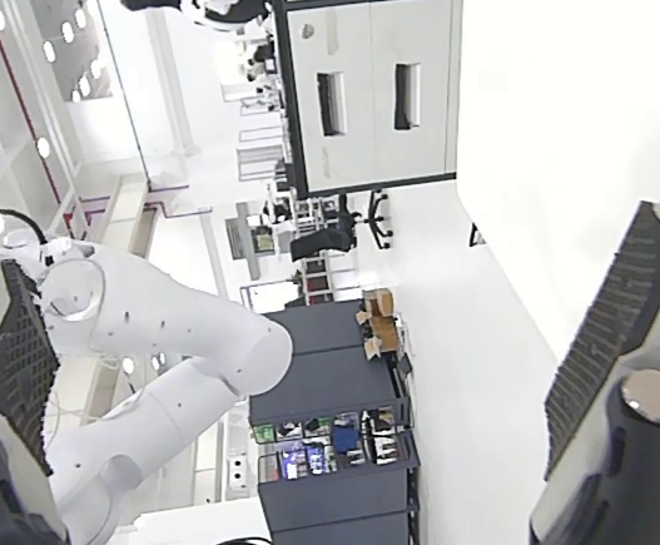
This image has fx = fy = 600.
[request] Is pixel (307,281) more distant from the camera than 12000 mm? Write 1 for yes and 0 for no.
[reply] 0
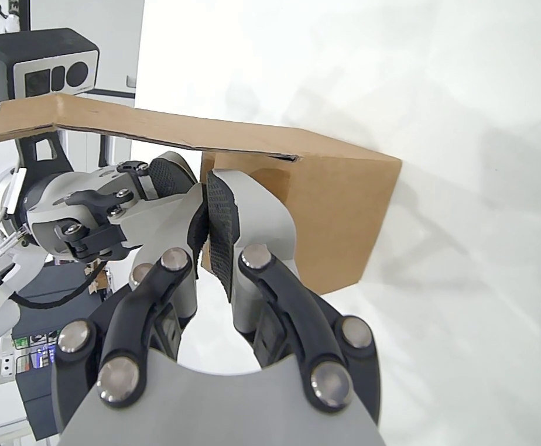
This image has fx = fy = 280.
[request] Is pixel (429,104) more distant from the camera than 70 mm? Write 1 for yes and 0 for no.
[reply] 1
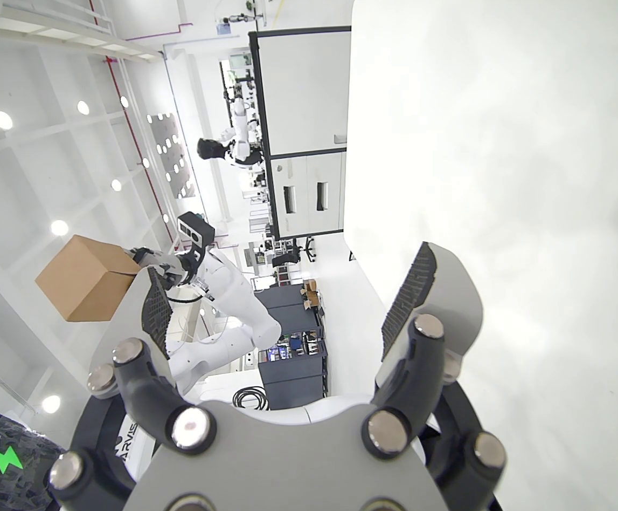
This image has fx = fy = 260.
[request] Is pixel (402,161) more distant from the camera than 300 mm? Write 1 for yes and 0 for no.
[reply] 1
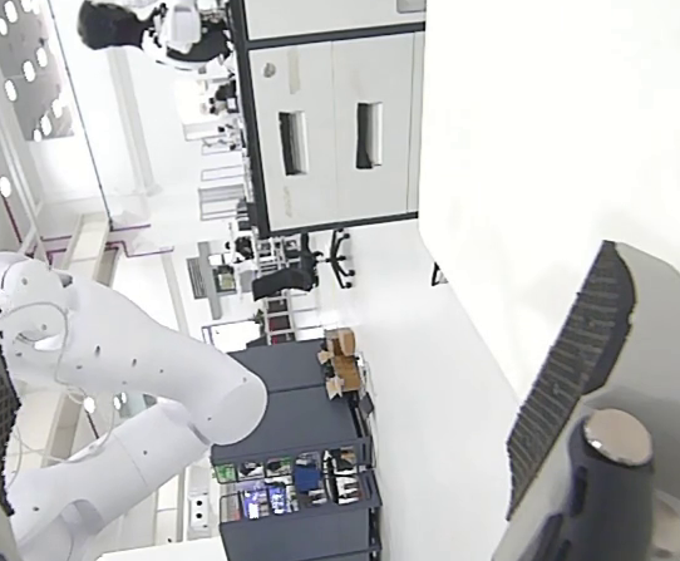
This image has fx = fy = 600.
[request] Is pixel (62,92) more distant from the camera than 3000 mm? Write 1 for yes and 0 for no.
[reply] 1
